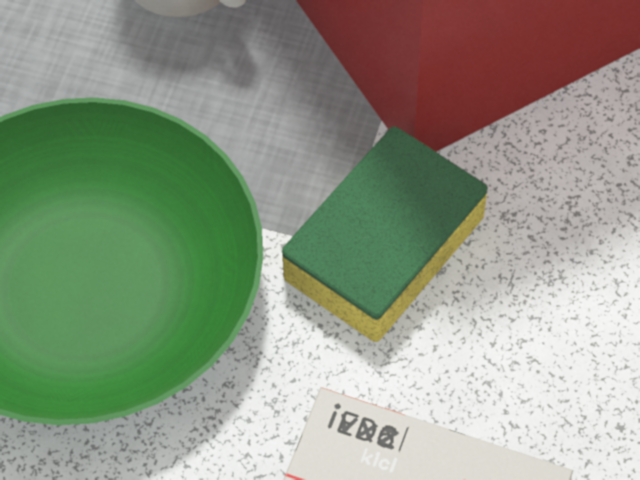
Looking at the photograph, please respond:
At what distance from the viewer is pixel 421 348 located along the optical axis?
0.967 m

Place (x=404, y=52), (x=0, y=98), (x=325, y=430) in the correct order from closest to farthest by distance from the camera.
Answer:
(x=325, y=430), (x=404, y=52), (x=0, y=98)

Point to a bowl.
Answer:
(116, 258)

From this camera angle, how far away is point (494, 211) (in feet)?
3.304

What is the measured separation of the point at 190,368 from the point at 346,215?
116 millimetres

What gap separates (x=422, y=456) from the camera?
34.24 inches

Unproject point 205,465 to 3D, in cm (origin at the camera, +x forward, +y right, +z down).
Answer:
(93.6, -5.8, 11.4)

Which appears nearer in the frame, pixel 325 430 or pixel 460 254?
pixel 325 430

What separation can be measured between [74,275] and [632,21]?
33.7 cm

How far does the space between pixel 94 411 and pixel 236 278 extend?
4.04 inches

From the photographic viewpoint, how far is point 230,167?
976mm

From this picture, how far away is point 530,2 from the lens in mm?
948

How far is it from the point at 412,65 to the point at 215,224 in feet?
0.447

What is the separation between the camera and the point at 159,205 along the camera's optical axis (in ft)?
3.286

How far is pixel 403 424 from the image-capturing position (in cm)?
87.8

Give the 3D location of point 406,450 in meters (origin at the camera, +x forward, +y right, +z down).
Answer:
(0.871, 0.041, 0.099)

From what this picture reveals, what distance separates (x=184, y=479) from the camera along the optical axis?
3.060 ft

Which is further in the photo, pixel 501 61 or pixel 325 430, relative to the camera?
pixel 501 61
